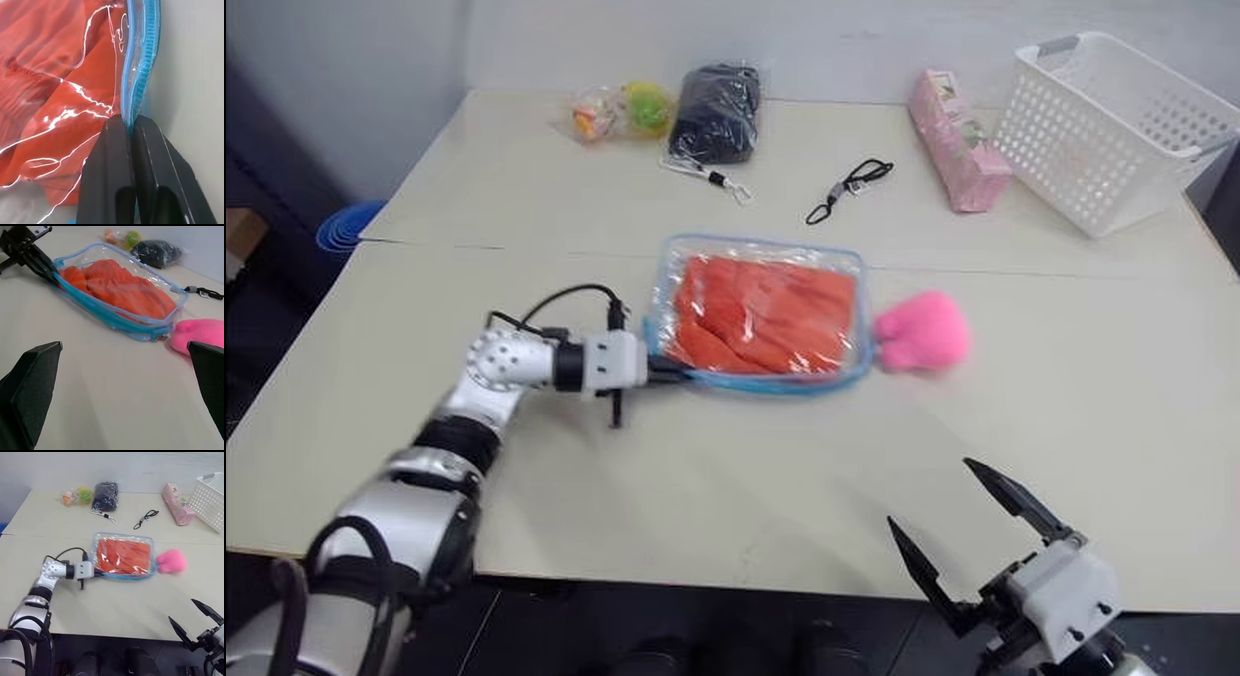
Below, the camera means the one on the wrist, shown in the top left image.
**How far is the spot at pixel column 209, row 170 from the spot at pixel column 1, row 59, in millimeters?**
154 millimeters

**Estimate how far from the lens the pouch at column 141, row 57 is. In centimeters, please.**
9.1 centimeters

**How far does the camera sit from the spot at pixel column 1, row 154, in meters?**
0.130 meters

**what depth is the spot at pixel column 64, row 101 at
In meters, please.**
0.117 meters

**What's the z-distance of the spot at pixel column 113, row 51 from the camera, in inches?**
4.9 inches

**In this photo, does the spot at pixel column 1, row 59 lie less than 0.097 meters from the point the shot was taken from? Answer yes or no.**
no

